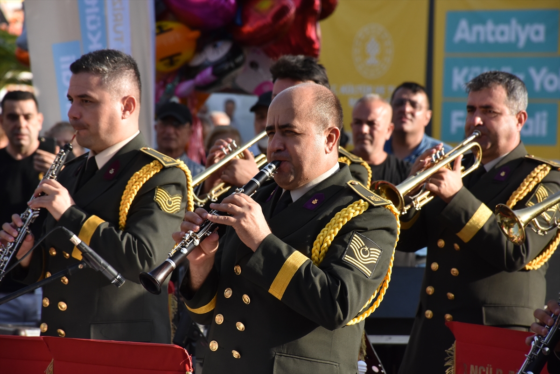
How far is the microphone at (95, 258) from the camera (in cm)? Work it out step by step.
Edge pixels: (61, 228), (124, 282)
Physical size across the line of sight ~ 37.4 cm
Size in the image = sqrt((124 - 61)**2 + (282 - 228)**2) = 83 px
Focal length ~ 1270 px
Depth = focal length * physical size / size in the image = 1270 * 37.4 / 83 = 572.3 cm
